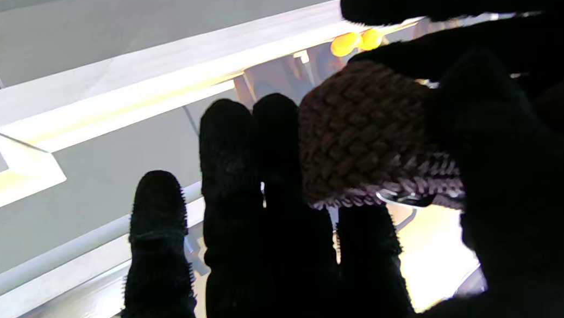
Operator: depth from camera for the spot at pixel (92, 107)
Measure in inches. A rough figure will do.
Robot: I'd say 13 in.
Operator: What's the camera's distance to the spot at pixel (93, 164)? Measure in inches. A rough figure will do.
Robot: It's about 13 in away.
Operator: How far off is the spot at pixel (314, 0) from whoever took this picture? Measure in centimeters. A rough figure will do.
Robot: Somewhere near 41 cm.
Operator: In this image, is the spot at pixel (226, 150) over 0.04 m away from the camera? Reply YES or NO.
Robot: YES
